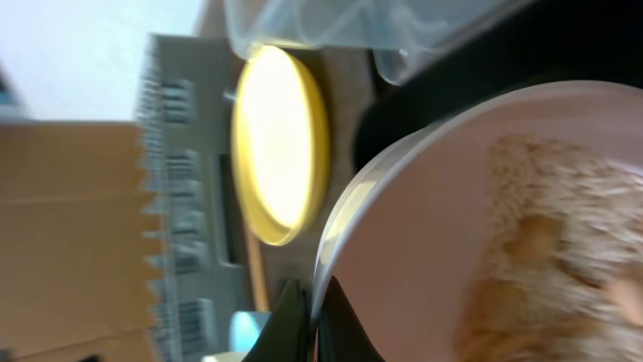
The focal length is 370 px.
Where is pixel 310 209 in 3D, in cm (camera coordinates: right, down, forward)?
(-0.9, 2.3, 29.3)

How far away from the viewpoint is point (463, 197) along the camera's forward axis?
0.411 ft

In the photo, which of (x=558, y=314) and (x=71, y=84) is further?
(x=71, y=84)

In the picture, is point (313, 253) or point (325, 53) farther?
point (313, 253)

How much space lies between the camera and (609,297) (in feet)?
0.411

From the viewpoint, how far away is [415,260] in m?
0.127

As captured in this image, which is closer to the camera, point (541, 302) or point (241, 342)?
point (541, 302)

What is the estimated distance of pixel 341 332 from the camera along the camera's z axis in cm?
6.6

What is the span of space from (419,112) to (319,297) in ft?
0.415

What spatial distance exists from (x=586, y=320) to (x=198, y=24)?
673 millimetres

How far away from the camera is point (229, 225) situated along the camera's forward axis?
46.9cm

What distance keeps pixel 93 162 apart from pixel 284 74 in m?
0.930

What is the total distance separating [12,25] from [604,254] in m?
0.828

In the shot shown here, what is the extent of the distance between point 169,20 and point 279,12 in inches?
23.03

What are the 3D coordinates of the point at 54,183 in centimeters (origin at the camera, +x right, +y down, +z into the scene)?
(-73.4, 0.8, 96.3)

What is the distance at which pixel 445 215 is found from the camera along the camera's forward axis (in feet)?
0.413

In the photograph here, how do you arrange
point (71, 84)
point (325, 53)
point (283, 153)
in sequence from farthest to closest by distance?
1. point (71, 84)
2. point (283, 153)
3. point (325, 53)

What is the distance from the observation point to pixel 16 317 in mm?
897

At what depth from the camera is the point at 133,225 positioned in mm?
1025

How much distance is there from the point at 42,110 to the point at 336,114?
3.298ft

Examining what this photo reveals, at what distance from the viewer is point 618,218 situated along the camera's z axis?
0.122 m

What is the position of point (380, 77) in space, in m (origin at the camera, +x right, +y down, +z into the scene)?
(0.036, -0.064, 0.225)

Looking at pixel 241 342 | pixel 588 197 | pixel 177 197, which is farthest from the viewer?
pixel 177 197
